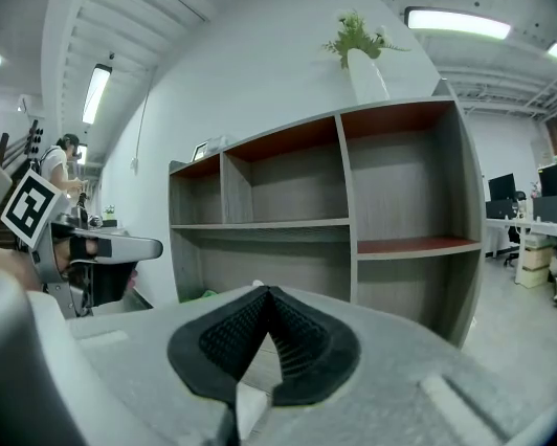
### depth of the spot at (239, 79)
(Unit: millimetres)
513 mm

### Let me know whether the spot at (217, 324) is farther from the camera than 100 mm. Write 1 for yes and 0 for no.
0

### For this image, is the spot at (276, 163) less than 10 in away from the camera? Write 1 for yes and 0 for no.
0

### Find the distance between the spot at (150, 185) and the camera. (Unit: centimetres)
91.1 cm

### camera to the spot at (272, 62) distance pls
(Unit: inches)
17.3 in

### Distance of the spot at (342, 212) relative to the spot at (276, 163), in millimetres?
243 mm

